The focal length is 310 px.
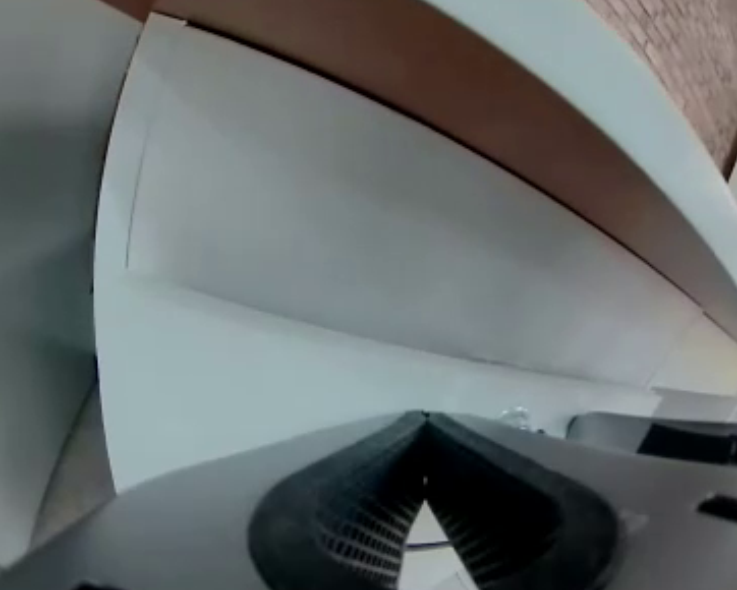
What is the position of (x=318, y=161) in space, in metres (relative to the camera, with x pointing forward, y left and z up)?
(0.080, 0.014, 0.036)

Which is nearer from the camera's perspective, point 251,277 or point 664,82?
point 251,277

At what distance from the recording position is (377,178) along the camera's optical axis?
8.3 centimetres

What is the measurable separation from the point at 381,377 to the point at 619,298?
118 millimetres

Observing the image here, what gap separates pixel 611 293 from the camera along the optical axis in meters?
0.115

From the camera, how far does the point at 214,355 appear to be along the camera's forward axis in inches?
4.11

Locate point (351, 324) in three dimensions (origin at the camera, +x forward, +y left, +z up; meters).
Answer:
(0.108, 0.006, -0.010)

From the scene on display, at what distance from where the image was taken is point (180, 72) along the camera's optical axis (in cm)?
6.4

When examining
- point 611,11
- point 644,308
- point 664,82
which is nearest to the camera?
point 644,308

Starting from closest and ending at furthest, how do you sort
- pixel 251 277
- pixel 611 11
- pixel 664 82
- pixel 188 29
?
pixel 188 29 → pixel 251 277 → pixel 611 11 → pixel 664 82

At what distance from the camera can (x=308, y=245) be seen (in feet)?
0.301

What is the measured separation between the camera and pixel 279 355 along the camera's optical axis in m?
0.107

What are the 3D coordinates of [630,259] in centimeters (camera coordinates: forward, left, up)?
(10.7, -11.6, 1.3)

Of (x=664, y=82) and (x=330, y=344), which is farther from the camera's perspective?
(x=664, y=82)

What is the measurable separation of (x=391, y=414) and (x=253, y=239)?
0.258 feet

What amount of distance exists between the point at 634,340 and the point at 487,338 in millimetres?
105

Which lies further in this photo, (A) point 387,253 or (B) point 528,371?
(B) point 528,371

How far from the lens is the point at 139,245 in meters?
0.086

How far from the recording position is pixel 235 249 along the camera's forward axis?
0.090 m

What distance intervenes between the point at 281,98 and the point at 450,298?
0.270 feet

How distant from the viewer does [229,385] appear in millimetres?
108

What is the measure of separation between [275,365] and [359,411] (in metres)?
0.034

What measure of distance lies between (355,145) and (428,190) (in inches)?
0.99
